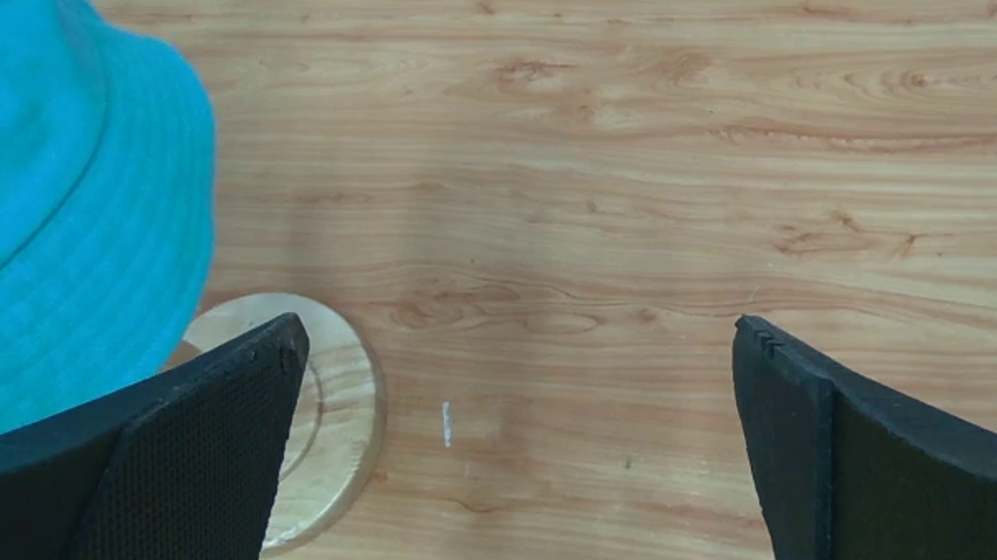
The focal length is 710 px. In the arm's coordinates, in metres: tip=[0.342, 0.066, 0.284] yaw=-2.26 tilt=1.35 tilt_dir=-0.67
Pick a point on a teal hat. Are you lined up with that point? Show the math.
Teal hat: at (37, 128)
Going straight down, the gripper lands at: (585, 510)
Gap right in the image ≈ -0.143 m
Gap up in the image ≈ 0.071 m
Image right, in the arm's axes = (cos(yaw), sin(yaw)) = (cos(-2.26), sin(-2.26)) = (-0.636, -0.772)
Image up, in the arm's axes = (-sin(yaw), cos(yaw)) = (0.772, -0.636)
Move = gap right × image right + gap up × image up = -0.143 × (-0.636, -0.772) + 0.071 × (0.772, -0.636) = (0.146, 0.065) m
New position = tip + move = (0.342, 0.066) + (0.146, 0.065) = (0.488, 0.131) m
Distance to move = √(0.146² + 0.065²) = 0.160 m
Lined up (within 0.02 m)? 0.160 ≥ 0.02, so no
